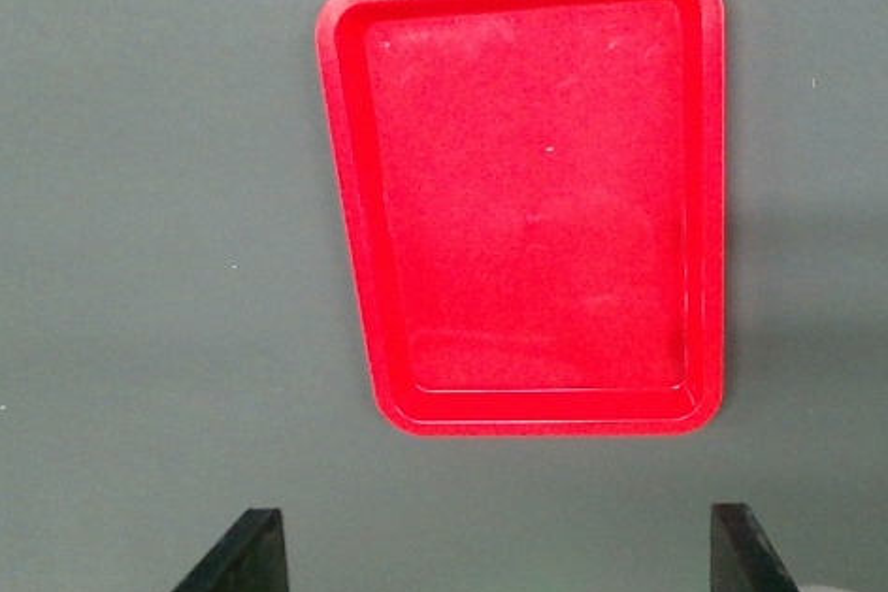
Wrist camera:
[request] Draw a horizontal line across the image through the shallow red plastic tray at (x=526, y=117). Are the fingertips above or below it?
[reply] Below
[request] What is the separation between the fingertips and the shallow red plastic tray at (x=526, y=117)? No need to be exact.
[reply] About 15 in
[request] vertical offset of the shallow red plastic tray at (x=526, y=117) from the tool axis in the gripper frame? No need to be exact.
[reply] Up: 6 in
